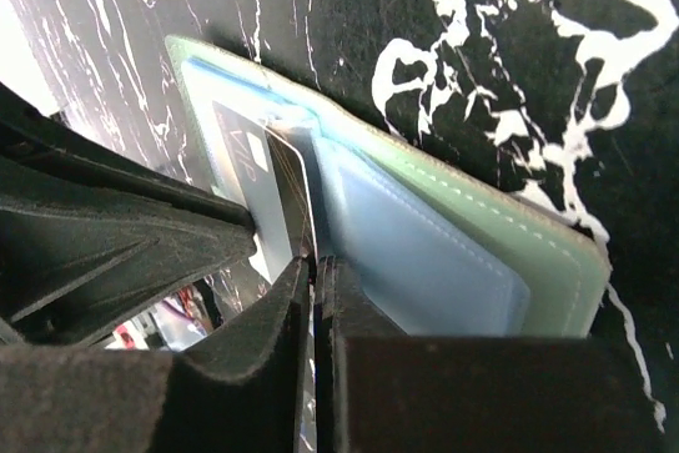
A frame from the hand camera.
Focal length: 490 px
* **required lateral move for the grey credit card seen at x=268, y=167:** left
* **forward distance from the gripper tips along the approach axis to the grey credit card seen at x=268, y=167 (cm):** 2.2
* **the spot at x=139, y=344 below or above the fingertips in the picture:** below
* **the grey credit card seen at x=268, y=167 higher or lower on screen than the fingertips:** higher
